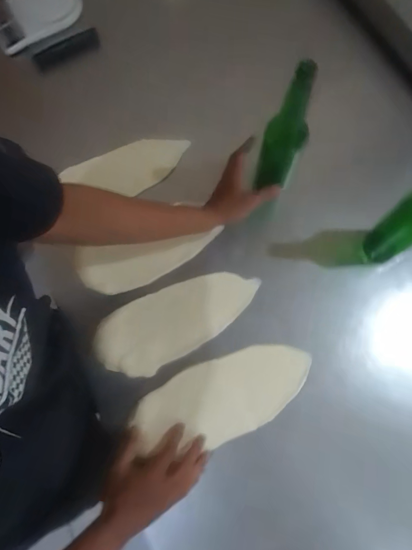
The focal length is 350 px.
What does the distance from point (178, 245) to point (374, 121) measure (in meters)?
0.503

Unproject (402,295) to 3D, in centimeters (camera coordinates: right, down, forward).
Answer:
(36.9, 3.8, 65.5)

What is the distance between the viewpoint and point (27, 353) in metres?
0.354

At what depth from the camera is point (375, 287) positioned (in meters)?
0.663

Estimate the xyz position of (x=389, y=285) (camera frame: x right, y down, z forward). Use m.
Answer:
(0.345, 0.019, 0.658)

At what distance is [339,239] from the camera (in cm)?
67.2

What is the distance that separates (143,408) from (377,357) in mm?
452

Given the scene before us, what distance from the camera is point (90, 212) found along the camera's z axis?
0.520 metres

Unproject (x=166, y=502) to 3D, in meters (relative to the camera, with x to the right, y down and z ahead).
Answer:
(-0.059, 0.340, 0.522)

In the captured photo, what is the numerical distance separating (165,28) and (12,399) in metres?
1.004

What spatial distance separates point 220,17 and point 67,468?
101.3cm

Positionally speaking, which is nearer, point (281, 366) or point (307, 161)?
point (281, 366)

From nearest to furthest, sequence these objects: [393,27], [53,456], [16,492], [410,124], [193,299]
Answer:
[16,492], [53,456], [193,299], [410,124], [393,27]

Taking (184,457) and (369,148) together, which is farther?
(369,148)

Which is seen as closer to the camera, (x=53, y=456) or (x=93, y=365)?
(x=53, y=456)

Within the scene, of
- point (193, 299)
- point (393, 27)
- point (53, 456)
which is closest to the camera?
point (53, 456)

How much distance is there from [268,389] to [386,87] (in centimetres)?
65.7

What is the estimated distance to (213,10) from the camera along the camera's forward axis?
88.1 cm

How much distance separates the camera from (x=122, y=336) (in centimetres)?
62.1

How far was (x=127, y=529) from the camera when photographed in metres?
0.486

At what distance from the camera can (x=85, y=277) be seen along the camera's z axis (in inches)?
25.77

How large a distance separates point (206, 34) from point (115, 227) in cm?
66.1

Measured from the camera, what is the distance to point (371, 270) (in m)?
0.663
